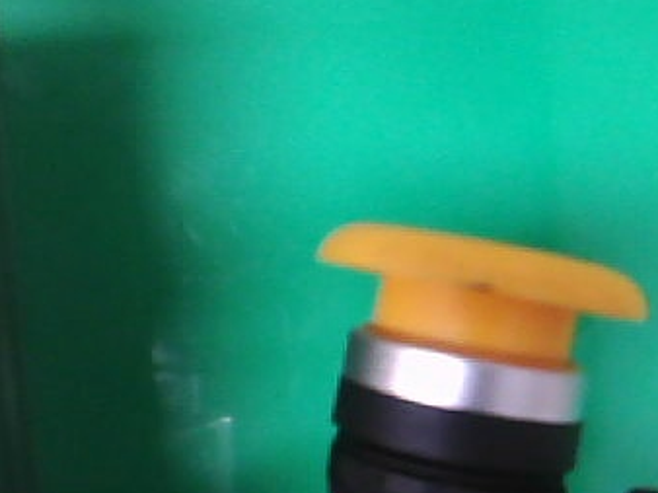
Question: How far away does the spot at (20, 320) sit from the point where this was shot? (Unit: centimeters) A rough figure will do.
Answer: 12 centimeters

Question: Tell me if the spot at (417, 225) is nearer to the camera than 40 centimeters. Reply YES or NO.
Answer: YES

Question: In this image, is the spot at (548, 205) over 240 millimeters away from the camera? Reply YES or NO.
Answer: NO

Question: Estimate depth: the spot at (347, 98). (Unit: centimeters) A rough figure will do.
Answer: 18 centimeters

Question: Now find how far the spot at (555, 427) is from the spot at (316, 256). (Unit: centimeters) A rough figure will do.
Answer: 8 centimeters

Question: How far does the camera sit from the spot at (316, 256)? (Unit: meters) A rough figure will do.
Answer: 0.17 meters

